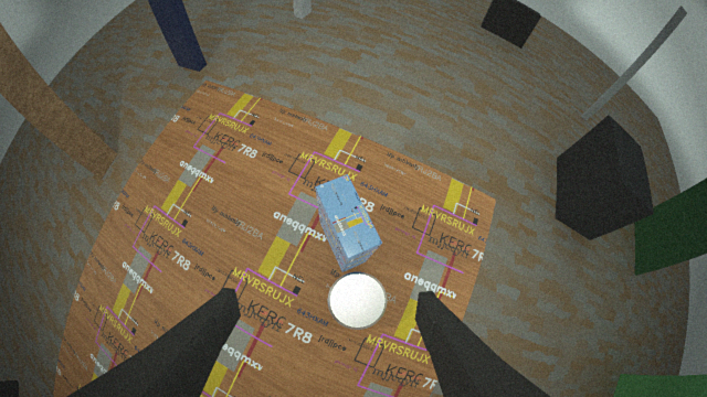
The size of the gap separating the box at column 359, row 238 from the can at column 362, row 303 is 0.006m.
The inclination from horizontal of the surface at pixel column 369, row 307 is 0 degrees.
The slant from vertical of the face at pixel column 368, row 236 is 90 degrees.
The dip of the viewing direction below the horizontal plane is 68 degrees.
